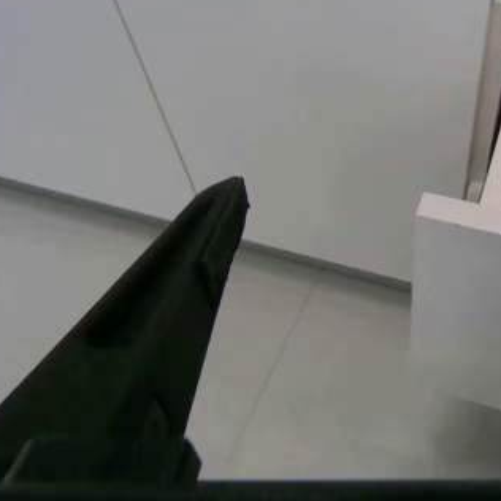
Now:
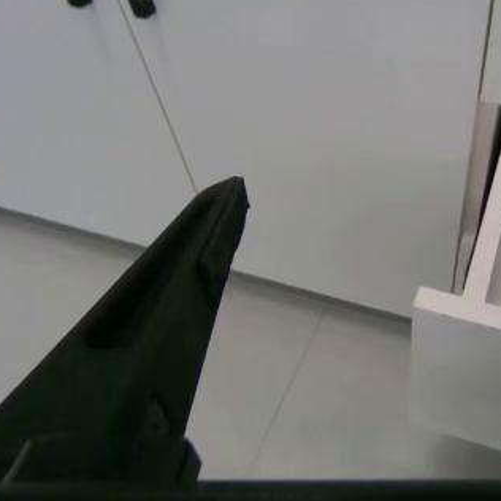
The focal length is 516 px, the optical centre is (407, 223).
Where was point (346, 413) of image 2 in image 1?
[341, 388]
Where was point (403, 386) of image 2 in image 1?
[404, 359]
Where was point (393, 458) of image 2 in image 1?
[393, 437]
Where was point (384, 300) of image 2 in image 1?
[383, 262]
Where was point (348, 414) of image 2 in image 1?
[343, 390]
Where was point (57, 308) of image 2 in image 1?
[30, 277]
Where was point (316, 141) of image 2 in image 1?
[304, 69]
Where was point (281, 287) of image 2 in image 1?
[272, 256]
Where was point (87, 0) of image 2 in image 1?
out of view
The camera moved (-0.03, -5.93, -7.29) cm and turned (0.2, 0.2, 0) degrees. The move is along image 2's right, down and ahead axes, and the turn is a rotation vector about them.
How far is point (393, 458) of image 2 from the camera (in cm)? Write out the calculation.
Same point in image 1: (393, 437)
Lens distortion: small
With the camera's turn undone = (393, 437) rotated by (-0.2, -0.2, 0) degrees = (391, 439)
Parallax in y = 439 - 458 = -19 px
Pixels from centre = 439 - 223 = 216 px
Depth = (focal length · move down - pixels from centre · move ahead) / parallax = (516 · (-5.93) - 216 · (-7.29)) / (-19) = (-3059.88 - (-1574.64)) / (-19) = -1485.24 / (-19) = 78.2 cm
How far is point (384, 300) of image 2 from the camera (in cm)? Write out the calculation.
Same point in image 1: (383, 262)
Lens distortion: small
With the camera's turn undone = (383, 262) rotated by (-0.2, -0.2, 0) degrees = (381, 264)
Parallax in y = 264 - 300 = -36 px
Pixels from centre = 264 - 223 = 41 px
Depth = (focal length · move down - pixels from centre · move ahead) / parallax = (516 · (-5.93) - 41 · (-7.29)) / (-36) = (-3059.88 - (-298.89)) / (-36) = -2760.99 / (-36) = 76.7 cm
